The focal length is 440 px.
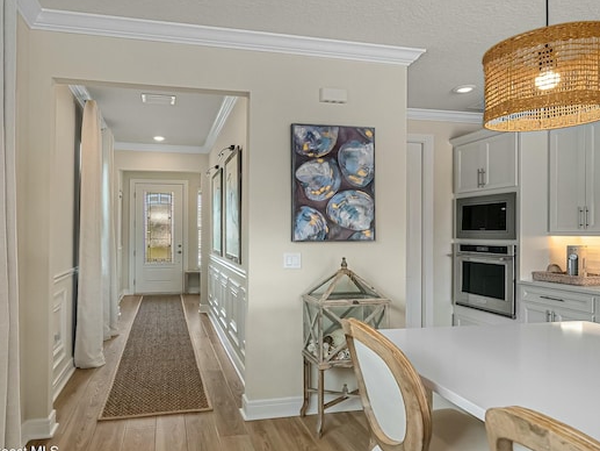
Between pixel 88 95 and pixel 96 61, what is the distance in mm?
1567

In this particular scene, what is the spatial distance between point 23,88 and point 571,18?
324 centimetres

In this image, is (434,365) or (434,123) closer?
(434,365)

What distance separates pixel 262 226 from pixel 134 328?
3.38 meters

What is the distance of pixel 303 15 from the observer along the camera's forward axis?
2.60 m

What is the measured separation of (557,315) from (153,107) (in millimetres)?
4239

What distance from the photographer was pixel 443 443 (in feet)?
4.73

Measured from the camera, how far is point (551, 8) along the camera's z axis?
2563 mm

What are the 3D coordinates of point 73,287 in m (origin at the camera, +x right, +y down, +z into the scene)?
(-2.04, 0.56, 3.83)

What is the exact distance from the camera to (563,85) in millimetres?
1559

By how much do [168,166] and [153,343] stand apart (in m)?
3.17

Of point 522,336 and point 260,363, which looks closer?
point 522,336

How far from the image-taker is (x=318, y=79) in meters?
3.04

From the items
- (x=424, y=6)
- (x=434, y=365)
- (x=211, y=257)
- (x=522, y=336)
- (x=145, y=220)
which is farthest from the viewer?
(x=145, y=220)

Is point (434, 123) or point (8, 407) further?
point (434, 123)

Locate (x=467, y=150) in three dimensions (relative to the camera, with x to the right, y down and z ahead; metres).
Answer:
(1.70, -0.76, 4.59)

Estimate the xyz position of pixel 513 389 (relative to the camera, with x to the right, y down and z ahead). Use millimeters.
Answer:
(596, 460, 1267)

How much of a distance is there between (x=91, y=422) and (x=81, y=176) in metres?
2.12

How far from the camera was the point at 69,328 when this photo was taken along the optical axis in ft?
12.1

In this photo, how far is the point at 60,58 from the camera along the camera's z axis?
2558 mm

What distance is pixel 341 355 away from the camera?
277cm

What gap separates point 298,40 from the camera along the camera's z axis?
2.91m

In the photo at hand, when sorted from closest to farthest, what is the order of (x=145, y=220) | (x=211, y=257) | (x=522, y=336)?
1. (x=522, y=336)
2. (x=211, y=257)
3. (x=145, y=220)
